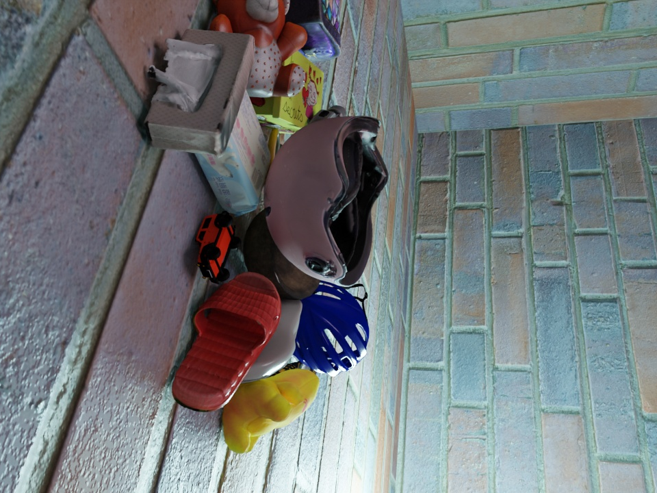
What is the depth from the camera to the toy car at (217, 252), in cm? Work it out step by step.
Edge pixels: (215, 213), (220, 284)
Physical size parallel to the image plane: about 9.4 cm
Size in pixels = sqrt((220 - 215)^2 + (284 - 213)^2) = 71 px
Focal length: about 630 px
Depth = focal length * physical size / size in pixels = 630 * 9.4 / 71 = 83.4 cm
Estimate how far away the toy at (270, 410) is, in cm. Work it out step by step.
Edge pixels: (223, 435), (315, 372)
Physical size parallel to the image plane: about 17.2 cm
Size in pixels = sqrt((315 - 223)^2 + (435 - 372)^2) = 112 px
Depth = focal length * physical size / size in pixels = 630 * 17.2 / 112 = 96.8 cm
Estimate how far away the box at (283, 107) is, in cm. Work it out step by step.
Edge pixels: (315, 65), (263, 123)
Physical size parallel to the image plane: about 13.3 cm
Size in pixels = sqrt((315 - 263)^2 + (123 - 65)^2) = 78 px
Depth = focal length * physical size / size in pixels = 630 * 13.3 / 78 = 107.4 cm
